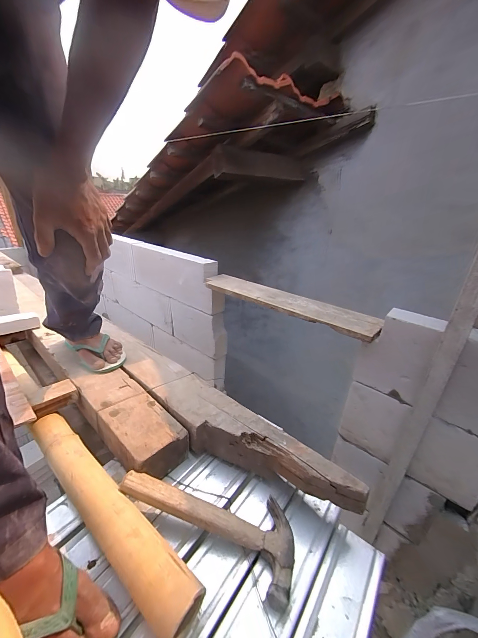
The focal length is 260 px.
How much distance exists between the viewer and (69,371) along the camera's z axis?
688 mm

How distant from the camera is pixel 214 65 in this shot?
3.983ft

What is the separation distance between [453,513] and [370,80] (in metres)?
1.581

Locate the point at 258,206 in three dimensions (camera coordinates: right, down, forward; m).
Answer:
(0.123, -0.705, 1.662)

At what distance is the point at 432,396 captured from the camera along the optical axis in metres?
0.543

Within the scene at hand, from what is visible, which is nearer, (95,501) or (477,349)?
(95,501)

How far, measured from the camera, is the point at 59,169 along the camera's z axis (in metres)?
0.371

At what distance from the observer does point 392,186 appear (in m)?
1.133

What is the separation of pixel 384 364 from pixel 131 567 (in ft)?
1.948

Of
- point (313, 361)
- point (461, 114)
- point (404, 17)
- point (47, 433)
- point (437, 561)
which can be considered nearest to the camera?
point (47, 433)

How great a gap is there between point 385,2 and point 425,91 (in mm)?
374

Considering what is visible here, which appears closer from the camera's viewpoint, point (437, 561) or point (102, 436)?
point (102, 436)

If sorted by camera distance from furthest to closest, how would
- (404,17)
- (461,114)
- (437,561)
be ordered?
(404,17)
(461,114)
(437,561)

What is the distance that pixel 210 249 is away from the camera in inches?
78.54

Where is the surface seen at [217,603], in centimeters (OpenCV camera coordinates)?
(-2.9, 38.5, 35.8)

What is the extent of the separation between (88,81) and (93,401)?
56.0 cm

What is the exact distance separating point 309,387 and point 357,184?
116.5 cm

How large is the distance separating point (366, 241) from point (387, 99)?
588 millimetres

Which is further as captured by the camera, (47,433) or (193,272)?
(193,272)

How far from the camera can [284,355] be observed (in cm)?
187.5

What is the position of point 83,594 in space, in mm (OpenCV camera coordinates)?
(-195, 345, 332)

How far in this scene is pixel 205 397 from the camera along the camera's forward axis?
0.605 metres

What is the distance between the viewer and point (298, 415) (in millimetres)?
1703
